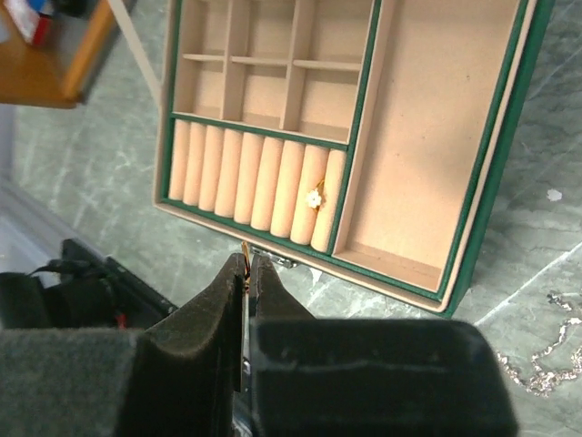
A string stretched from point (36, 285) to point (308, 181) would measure 305 mm.
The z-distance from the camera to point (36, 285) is 372 mm.
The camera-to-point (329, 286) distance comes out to 308 mm.
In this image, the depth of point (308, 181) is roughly 242 mm.
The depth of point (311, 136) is 234 mm.
